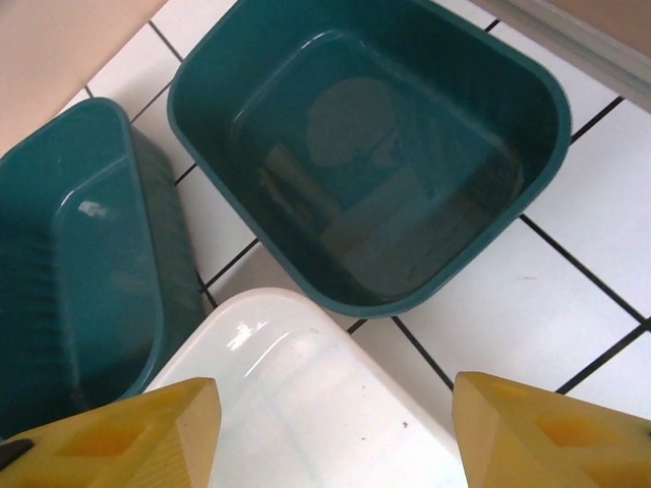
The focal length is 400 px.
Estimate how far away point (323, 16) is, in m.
0.32
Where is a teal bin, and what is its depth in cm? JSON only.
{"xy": [373, 132], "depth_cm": 29.4}
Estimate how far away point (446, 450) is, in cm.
22.4
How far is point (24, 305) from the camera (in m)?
0.32
